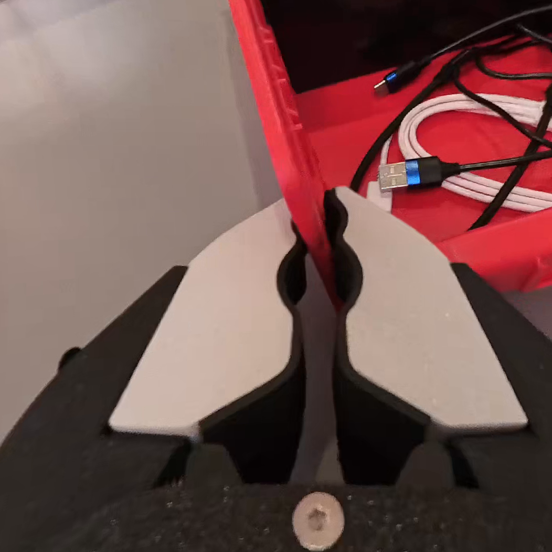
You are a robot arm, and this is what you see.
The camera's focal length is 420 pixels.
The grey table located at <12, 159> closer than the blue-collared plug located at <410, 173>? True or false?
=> false
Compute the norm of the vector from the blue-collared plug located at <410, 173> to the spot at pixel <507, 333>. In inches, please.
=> about 4.8 inches
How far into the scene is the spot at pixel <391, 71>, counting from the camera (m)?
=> about 0.226 meters
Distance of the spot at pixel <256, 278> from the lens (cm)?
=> about 9.2 centimeters
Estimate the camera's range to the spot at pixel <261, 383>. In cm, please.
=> about 7.2 centimeters
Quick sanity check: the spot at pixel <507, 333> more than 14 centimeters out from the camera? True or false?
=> false
